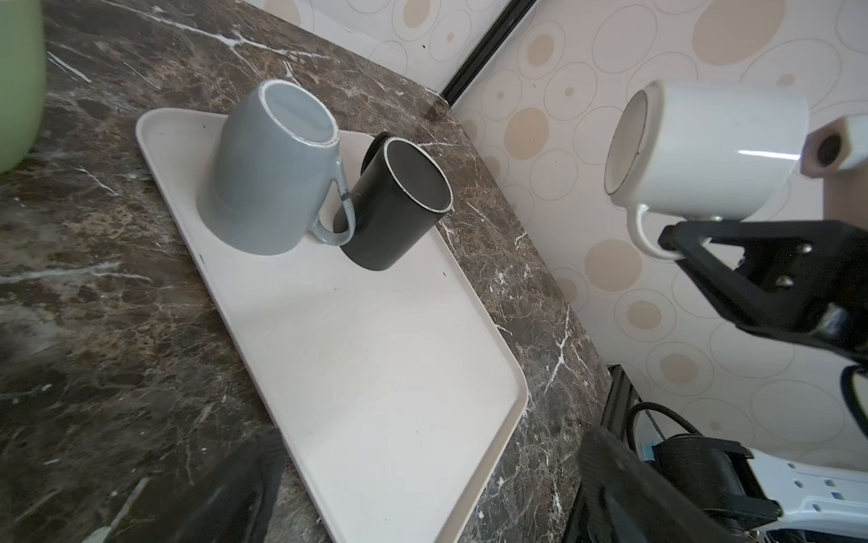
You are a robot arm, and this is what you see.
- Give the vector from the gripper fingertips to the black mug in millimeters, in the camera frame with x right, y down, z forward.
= (-22, -112, 153)
